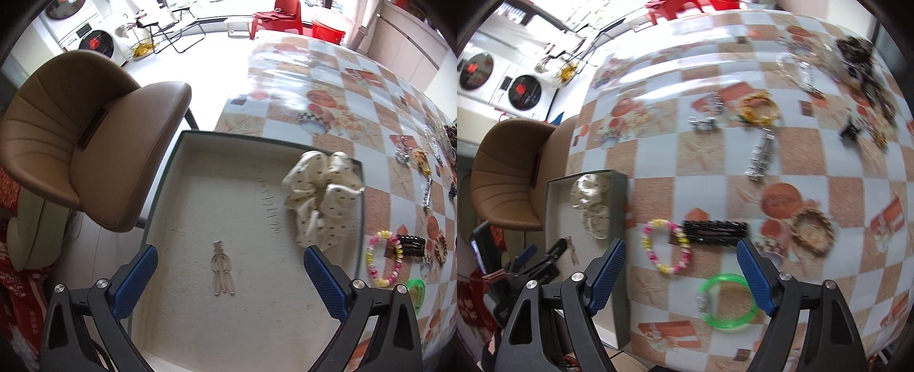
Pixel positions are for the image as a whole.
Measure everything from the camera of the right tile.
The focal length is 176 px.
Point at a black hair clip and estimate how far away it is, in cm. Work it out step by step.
Pixel: (717, 233)
Opposite edges: (714, 245), (715, 220)
Apparent size = √((715 − 714)² + (245 − 220)²) = 25 px
Physical size ≈ 2.9 cm
Distance from the camera = focal length × physical size / apparent size = 176 × 2.9 / 25 = 20.4 cm
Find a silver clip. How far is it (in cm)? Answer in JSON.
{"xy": [761, 158], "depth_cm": 18.7}
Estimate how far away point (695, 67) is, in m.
0.239
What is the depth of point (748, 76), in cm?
20.6
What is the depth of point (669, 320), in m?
0.208
